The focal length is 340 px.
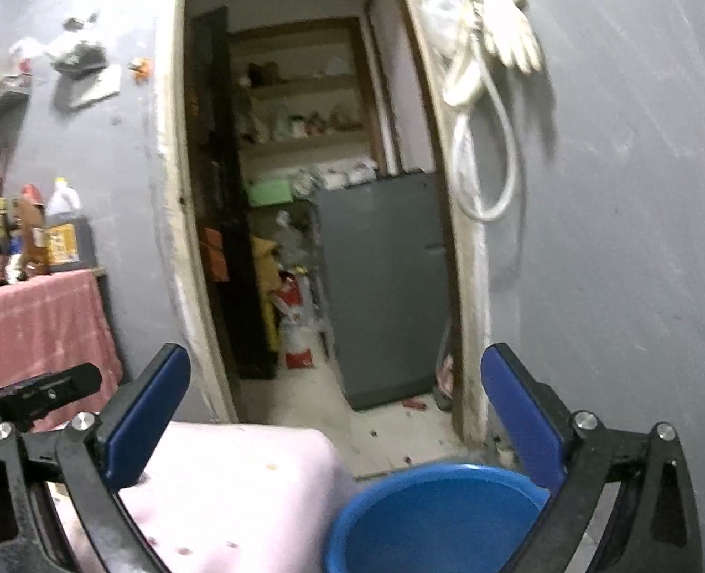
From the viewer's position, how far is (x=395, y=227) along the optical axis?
116.4 centimetres

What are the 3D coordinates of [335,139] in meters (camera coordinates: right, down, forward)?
(-0.098, -0.900, 1.958)

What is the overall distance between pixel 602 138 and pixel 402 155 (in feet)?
4.621

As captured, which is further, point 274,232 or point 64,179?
point 274,232

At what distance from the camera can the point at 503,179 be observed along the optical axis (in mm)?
761

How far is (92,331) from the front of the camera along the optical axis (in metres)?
0.611

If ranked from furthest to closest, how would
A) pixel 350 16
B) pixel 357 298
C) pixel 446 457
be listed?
pixel 350 16 > pixel 357 298 > pixel 446 457

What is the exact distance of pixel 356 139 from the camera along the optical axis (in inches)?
77.60

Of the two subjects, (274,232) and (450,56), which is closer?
(450,56)

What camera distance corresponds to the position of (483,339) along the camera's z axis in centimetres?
87.1

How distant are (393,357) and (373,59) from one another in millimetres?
1704

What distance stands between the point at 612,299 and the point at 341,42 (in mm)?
2179

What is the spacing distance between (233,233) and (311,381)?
805mm

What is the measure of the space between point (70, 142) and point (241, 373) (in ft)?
4.401

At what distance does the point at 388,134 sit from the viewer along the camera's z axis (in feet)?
6.042

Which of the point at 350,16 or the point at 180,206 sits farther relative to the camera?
the point at 350,16

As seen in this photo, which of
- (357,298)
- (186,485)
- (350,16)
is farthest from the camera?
(350,16)

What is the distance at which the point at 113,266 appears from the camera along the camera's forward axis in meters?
0.714

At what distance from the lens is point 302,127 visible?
191.3 centimetres

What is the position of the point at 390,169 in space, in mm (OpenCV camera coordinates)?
(232, -685, 1911)

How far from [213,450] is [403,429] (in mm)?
907

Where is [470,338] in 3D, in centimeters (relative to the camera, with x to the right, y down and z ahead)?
(32.6, 14.8, 89.7)

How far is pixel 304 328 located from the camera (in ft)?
5.732
